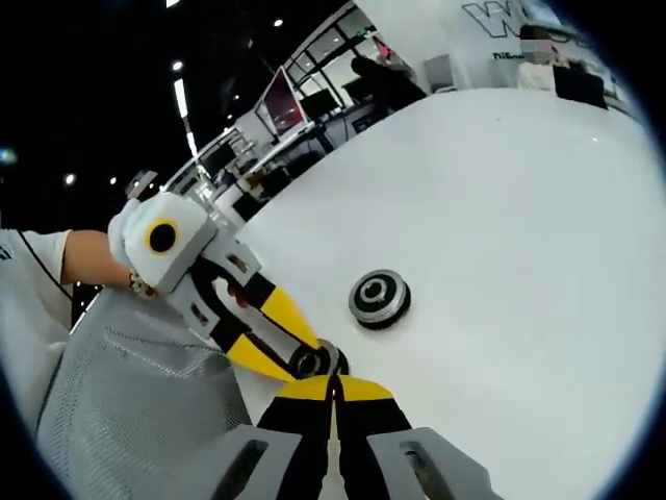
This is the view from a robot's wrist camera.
Operator: Camera-wise, point (262, 163) or point (364, 120), which is closer? Reply in plain English.
Robot: Point (262, 163) is closer to the camera.
Operator: Camera-wise, point (216, 245) or point (390, 200), which is closer? Reply in plain English.
Robot: Point (216, 245) is closer to the camera.
Operator: Camera-wise, point (479, 407) or point (283, 294), which is closer? Reply in plain English.
Robot: Point (479, 407) is closer to the camera.
Operator: Estimate depth: point (478, 166). Reply in plain English.
Robot: About 21.5 cm.
